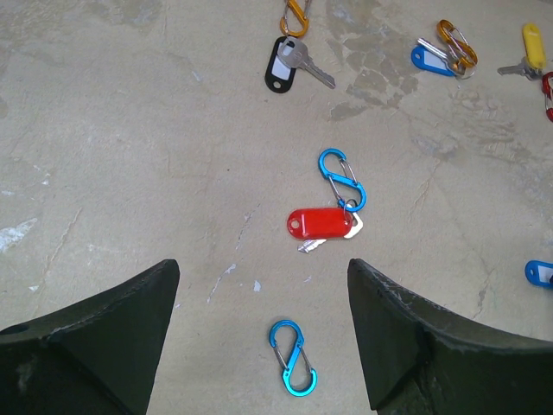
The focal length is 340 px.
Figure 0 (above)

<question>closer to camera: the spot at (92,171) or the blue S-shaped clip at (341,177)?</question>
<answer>The spot at (92,171)</answer>
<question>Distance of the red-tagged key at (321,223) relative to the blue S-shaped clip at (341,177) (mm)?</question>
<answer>About 38 mm</answer>
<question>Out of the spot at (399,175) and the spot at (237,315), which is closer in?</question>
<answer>The spot at (237,315)</answer>
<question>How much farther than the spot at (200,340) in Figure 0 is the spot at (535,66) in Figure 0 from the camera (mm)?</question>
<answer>About 109 mm</answer>
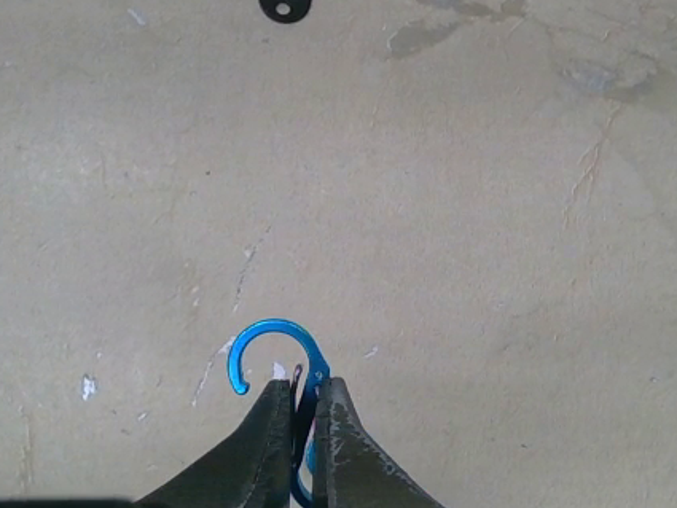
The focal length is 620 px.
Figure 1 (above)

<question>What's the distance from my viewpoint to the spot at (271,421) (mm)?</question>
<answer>About 110 mm</answer>
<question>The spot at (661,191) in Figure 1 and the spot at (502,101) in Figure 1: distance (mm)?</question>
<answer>About 79 mm</answer>
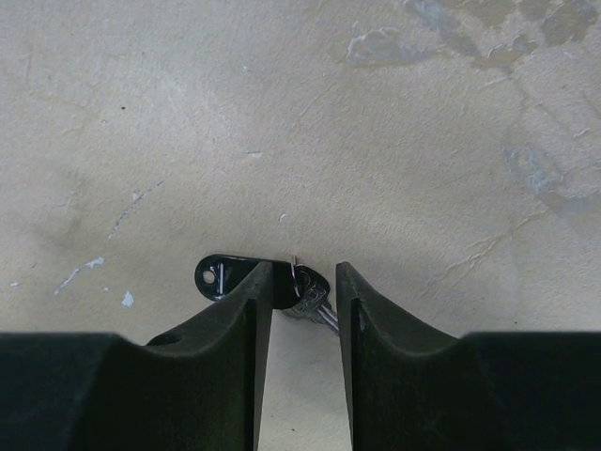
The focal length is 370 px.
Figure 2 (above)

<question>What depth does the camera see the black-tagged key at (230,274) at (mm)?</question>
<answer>About 161 mm</answer>
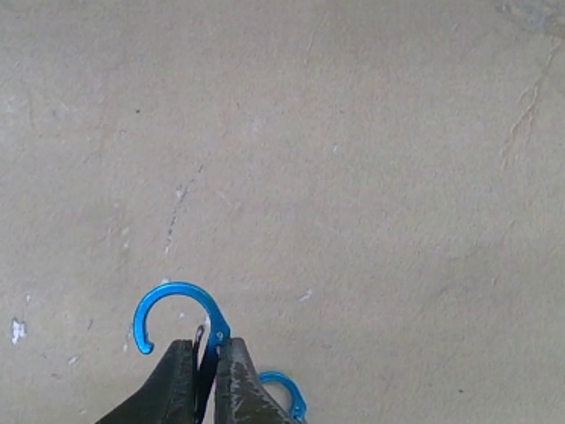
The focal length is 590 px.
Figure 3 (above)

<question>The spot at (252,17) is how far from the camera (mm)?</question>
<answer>About 243 mm</answer>
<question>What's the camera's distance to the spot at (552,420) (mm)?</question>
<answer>About 232 mm</answer>
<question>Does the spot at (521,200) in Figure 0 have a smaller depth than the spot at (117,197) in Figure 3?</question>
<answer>No</answer>
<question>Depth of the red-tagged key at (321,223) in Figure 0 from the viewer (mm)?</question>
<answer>About 245 mm</answer>
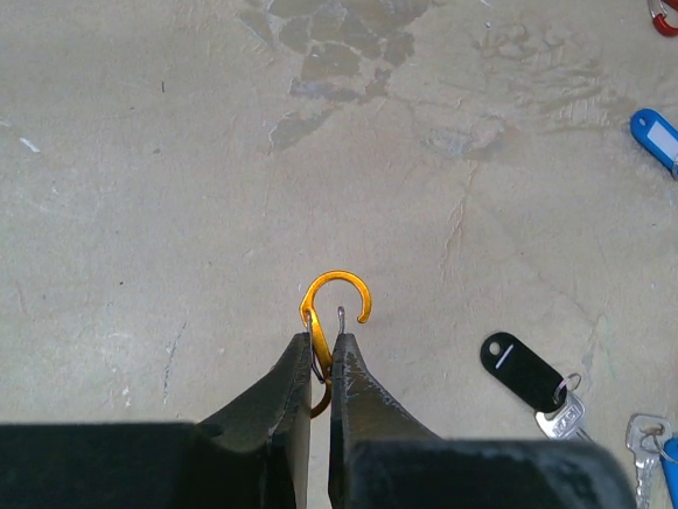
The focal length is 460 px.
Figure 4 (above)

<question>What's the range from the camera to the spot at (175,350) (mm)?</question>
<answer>About 202 mm</answer>
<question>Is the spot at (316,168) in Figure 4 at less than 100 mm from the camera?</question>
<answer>No</answer>
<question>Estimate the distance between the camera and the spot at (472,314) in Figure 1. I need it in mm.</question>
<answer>About 248 mm</answer>
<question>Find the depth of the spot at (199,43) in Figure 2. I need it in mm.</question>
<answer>About 143 mm</answer>
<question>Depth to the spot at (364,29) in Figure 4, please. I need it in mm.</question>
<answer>About 232 mm</answer>
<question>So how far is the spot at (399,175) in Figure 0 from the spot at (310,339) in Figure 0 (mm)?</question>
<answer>About 146 mm</answer>
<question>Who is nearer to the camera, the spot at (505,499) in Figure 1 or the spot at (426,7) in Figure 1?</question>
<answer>The spot at (505,499) in Figure 1</answer>
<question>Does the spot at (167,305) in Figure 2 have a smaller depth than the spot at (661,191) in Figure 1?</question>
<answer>Yes</answer>
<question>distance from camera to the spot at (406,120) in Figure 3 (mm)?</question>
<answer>About 245 mm</answer>
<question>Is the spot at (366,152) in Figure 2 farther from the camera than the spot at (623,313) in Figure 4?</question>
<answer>No</answer>
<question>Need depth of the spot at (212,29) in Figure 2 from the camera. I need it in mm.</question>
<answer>About 142 mm</answer>
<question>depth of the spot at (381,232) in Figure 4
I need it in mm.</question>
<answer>About 221 mm</answer>
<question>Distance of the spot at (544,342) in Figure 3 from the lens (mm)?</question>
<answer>About 237 mm</answer>
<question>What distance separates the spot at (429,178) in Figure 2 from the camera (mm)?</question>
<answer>About 151 mm</answer>
